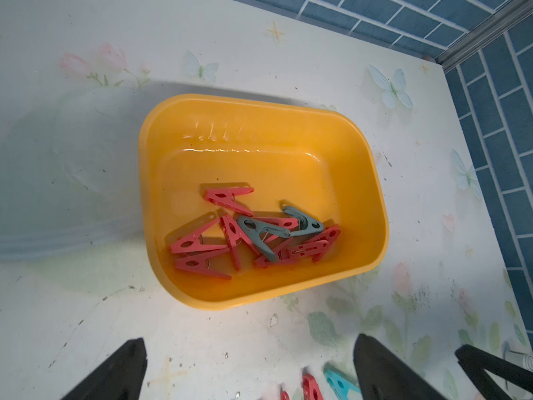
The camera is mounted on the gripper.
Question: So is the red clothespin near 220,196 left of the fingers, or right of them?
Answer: left

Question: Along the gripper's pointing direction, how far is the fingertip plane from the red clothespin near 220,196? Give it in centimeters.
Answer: 15.9

